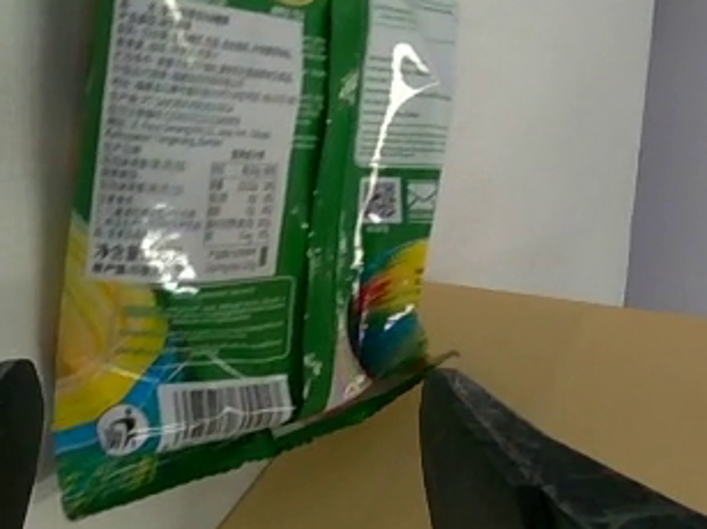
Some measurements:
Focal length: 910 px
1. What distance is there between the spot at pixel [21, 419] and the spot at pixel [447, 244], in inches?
10.0in
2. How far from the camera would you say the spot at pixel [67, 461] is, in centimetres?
19.4cm
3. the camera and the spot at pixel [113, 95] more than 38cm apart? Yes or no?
No
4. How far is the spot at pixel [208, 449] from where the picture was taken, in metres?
0.218m
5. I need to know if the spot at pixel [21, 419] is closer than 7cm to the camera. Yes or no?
No
